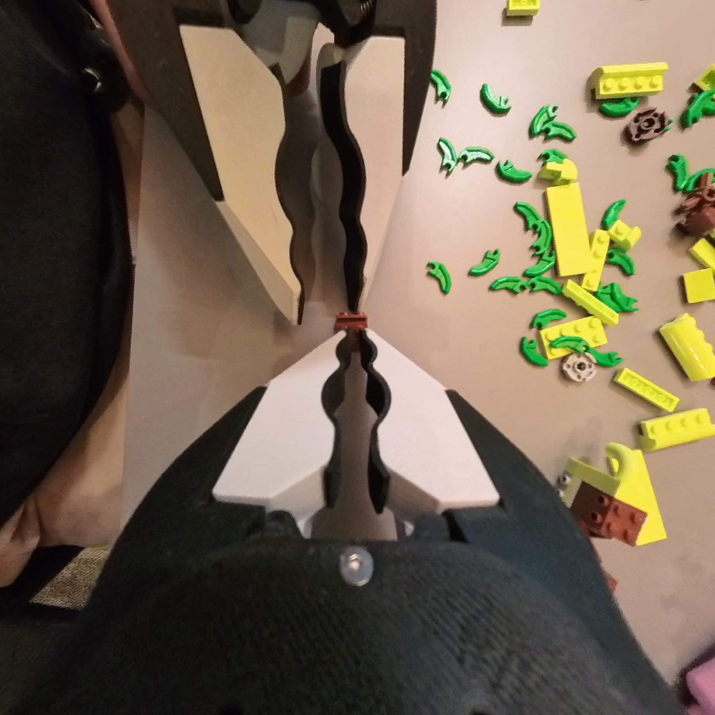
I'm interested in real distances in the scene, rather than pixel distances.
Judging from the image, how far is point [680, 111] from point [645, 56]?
Roughly 3.6 centimeters.
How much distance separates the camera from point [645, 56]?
Roughly 16.2 centimeters.
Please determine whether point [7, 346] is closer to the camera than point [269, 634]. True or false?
False.
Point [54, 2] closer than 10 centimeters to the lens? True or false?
False.
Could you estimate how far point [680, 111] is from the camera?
Roughly 16.2 centimeters.
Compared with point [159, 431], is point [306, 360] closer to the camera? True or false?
True.
